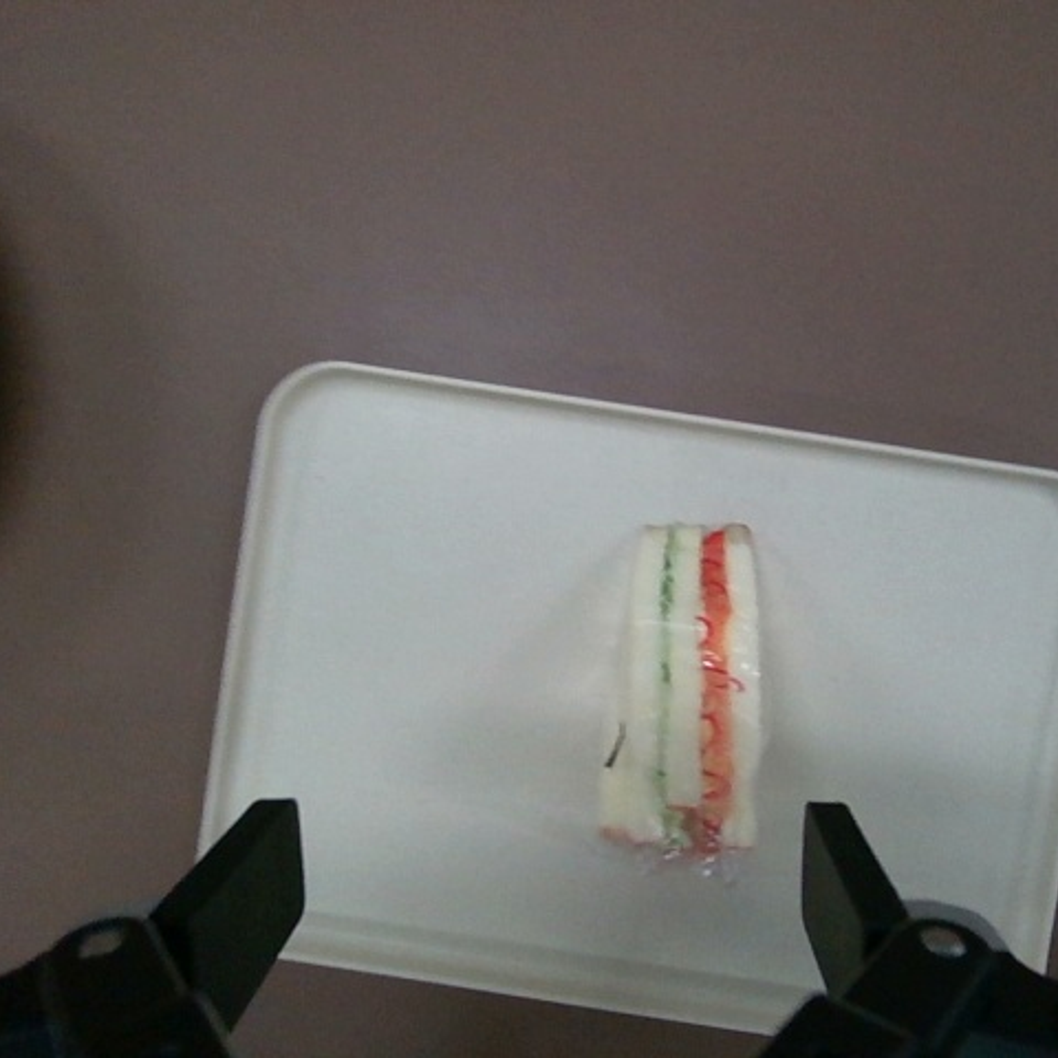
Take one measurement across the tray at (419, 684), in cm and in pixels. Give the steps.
True size ≈ 27.0 cm
Opposite edges: (606, 1009), (697, 416)
Apparent size = √((697 − 606)² + (1009 − 416)²) = 600 px
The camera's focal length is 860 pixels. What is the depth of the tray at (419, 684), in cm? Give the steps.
Depth = focal length × true size / apparent size = 860 × 27.0 / 600 = 38.7 cm
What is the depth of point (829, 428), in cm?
38.2
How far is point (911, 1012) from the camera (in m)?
0.090
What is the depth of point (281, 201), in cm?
38.4
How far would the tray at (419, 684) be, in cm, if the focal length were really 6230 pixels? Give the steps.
Depth = focal length × true size / apparent size = 6230 × 27.0 / 600 = 280.4 cm
